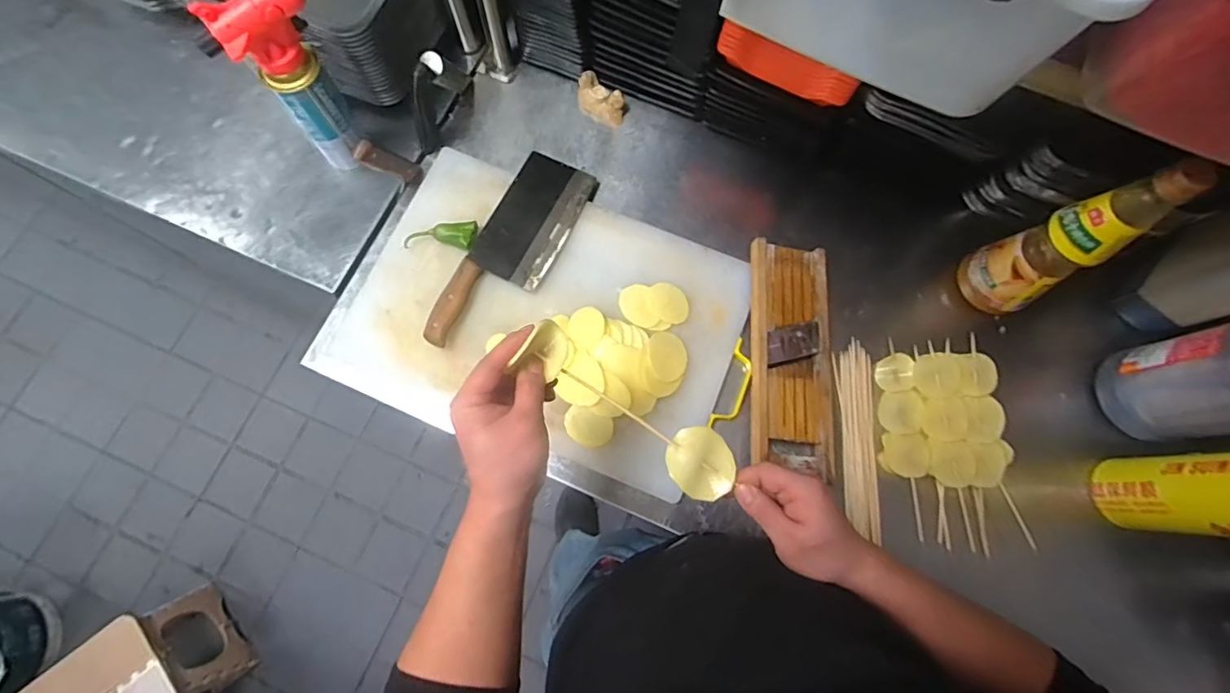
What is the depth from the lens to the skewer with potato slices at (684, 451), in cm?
42.1
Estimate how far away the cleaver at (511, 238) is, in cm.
69.0
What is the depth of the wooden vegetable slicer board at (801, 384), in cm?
66.8
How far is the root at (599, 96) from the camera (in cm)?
77.1
